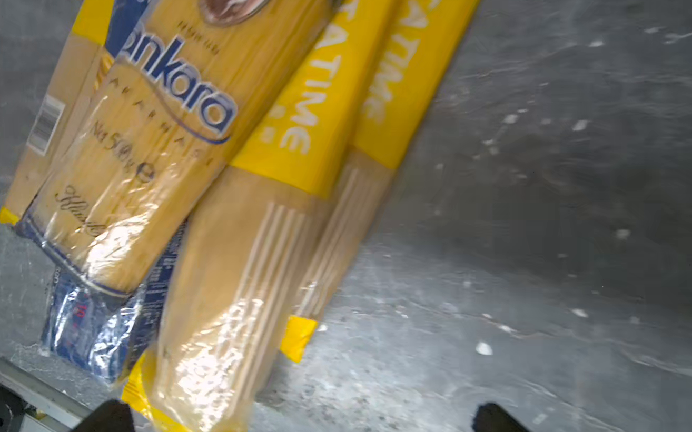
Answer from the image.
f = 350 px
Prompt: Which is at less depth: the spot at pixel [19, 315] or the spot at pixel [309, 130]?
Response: spot at pixel [309, 130]

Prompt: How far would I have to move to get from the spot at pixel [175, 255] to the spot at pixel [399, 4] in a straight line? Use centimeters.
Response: 18.7

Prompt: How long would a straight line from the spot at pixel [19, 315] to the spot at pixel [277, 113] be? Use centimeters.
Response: 27.4

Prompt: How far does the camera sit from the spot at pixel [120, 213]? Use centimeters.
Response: 16.6

